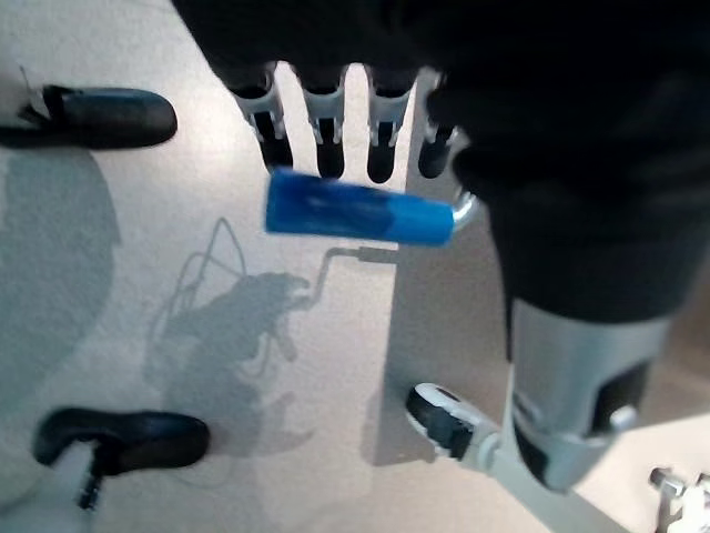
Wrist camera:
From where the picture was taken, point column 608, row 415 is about 99mm away.
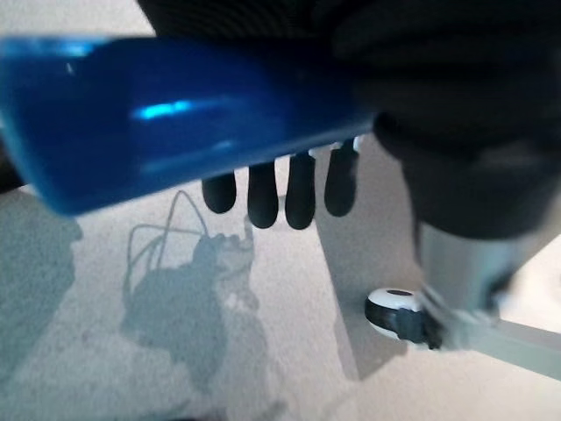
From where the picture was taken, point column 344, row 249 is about 461mm away.
